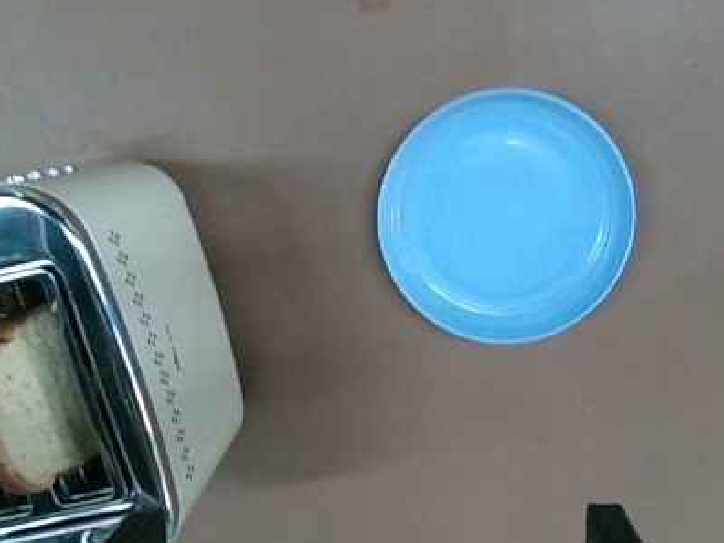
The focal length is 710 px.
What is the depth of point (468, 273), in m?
0.570
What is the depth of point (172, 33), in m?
0.540
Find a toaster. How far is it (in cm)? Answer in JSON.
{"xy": [97, 242], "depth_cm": 40.5}
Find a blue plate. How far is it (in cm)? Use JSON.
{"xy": [507, 196], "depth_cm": 55.8}
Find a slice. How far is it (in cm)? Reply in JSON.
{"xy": [28, 421], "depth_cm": 39.9}
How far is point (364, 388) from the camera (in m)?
0.601
